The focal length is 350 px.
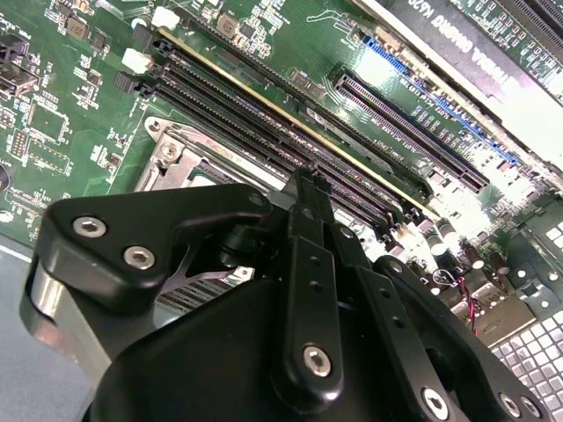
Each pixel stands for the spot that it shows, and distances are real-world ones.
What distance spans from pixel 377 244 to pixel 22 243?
21.5 cm

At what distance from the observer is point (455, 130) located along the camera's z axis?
16.2 centimetres

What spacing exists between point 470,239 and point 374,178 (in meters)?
0.072

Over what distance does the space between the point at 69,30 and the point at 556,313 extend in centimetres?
26.0

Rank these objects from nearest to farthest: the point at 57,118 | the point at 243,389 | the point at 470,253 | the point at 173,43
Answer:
the point at 243,389 < the point at 173,43 < the point at 57,118 < the point at 470,253

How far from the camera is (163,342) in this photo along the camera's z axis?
0.062 m

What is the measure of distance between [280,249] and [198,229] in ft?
0.086

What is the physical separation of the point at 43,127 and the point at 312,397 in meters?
0.181

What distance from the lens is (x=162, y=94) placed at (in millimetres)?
154

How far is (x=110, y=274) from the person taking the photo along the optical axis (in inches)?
2.64

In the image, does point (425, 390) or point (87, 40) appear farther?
point (87, 40)

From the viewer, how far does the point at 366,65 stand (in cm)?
14.9

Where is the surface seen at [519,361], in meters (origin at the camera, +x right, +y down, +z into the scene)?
(0.121, 0.078, 0.174)

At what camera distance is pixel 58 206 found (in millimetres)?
74

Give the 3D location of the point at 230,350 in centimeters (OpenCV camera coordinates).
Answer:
(-0.9, 2.7, 6.7)

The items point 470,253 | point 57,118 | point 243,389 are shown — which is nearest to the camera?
point 243,389

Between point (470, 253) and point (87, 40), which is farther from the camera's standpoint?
point (470, 253)

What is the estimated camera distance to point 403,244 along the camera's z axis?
17.7cm

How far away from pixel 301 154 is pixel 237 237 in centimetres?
7.4

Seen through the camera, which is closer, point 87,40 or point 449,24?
point 449,24

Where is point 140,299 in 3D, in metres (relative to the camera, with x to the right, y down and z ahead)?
(-0.028, 0.018, 0.070)

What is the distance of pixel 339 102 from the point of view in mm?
158

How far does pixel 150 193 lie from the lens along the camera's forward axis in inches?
3.64
